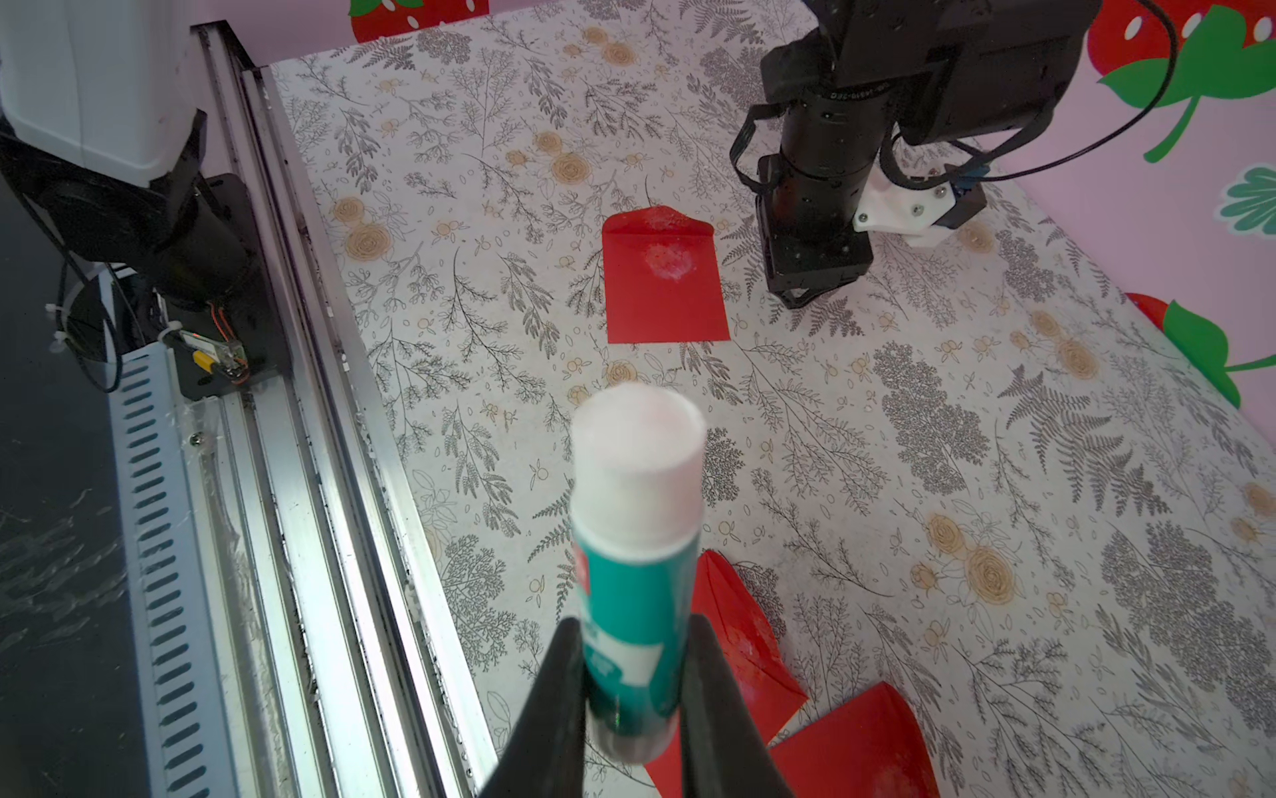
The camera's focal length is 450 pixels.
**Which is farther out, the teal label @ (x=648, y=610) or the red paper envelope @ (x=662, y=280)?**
The red paper envelope, it's more distant.

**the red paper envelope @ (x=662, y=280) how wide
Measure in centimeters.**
Close to 10.5 centimeters.

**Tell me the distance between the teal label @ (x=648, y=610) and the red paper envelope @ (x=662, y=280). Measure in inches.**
That's roughly 13.9 inches.

